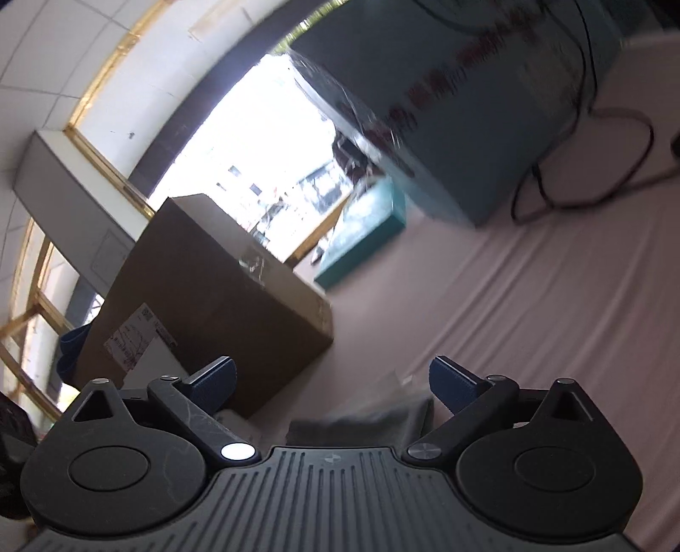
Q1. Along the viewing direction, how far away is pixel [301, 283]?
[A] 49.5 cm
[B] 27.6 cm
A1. A

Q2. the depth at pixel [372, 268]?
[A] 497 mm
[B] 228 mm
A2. A

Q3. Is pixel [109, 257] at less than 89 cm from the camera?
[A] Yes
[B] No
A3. B

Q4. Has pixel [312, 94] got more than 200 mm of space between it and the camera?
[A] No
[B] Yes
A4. B

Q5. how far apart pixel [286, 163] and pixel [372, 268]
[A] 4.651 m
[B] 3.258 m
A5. B

